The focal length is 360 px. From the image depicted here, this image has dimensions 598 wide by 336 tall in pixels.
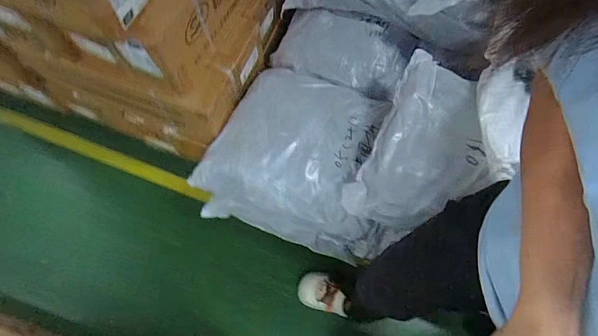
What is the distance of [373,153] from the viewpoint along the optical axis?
0.788 meters

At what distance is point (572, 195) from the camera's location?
0.280 meters

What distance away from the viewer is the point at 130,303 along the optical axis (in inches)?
43.24

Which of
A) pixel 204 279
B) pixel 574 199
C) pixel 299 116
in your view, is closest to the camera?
pixel 574 199

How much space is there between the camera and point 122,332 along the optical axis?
1064 millimetres

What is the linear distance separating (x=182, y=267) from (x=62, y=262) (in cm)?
40.2

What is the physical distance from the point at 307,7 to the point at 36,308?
3.990ft

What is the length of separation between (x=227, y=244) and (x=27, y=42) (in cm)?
74.0

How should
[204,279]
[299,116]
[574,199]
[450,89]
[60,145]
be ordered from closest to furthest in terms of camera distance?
[574,199] < [450,89] < [299,116] < [204,279] < [60,145]

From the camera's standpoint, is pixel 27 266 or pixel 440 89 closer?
pixel 440 89

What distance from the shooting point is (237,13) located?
868 millimetres

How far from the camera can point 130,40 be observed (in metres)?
0.654

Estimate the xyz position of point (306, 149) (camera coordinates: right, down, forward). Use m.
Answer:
(0.019, -0.043, 0.865)

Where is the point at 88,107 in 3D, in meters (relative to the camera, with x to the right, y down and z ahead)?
(-0.622, -0.180, 1.069)

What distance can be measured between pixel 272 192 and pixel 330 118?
231mm

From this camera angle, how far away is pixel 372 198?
0.744 m

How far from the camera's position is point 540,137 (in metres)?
0.311

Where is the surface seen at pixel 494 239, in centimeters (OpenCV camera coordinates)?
(23.0, 8.4, 42.6)

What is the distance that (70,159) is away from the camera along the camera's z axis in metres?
1.267

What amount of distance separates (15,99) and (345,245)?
4.044 feet

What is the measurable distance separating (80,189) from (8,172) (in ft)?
0.810

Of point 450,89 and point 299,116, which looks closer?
point 450,89

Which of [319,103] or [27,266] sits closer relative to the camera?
[319,103]
